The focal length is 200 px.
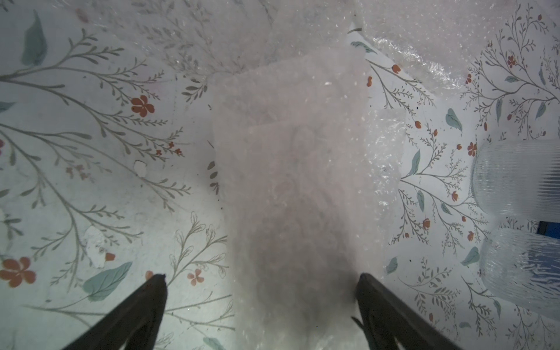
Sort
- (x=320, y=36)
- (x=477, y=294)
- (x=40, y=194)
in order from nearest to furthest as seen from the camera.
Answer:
(x=40, y=194), (x=320, y=36), (x=477, y=294)

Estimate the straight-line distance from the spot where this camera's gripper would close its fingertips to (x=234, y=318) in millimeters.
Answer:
90

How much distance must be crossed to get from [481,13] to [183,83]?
331mm

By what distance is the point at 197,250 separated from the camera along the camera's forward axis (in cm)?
15.1

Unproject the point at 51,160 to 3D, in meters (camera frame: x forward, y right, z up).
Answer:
(0.128, -0.142, 0.008)

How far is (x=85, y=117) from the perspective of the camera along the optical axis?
0.435 ft

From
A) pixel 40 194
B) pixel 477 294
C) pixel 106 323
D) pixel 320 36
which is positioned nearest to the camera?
pixel 106 323

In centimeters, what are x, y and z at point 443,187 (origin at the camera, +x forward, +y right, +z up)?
(21.4, 19.3, -1.5)

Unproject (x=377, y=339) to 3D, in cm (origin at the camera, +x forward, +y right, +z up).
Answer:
(8.1, 4.6, -6.4)

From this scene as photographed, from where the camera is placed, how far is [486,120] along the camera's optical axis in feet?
0.75

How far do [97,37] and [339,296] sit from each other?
0.724ft

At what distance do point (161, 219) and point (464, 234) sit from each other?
314 millimetres

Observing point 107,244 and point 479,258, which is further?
point 479,258

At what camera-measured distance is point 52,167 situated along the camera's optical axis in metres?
0.13

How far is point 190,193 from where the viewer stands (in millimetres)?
149

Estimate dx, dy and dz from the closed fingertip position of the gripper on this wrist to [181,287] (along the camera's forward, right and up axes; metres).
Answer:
(0.053, -0.065, -0.030)

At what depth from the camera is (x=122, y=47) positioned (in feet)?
0.45

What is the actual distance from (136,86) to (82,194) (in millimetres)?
79

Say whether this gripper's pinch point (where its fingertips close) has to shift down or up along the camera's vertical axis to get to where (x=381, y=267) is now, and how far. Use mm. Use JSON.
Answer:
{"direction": "down", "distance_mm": 36}

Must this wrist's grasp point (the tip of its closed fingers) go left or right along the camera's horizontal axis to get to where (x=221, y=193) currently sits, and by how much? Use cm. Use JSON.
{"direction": "left", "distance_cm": 3.7}

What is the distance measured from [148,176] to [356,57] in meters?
0.19

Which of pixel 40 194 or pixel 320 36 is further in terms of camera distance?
pixel 320 36

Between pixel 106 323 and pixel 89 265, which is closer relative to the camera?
pixel 106 323

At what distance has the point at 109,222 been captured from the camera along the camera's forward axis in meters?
0.14

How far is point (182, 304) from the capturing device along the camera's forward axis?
14.8 cm

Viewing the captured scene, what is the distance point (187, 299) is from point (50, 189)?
0.382 ft

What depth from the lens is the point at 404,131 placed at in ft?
0.65
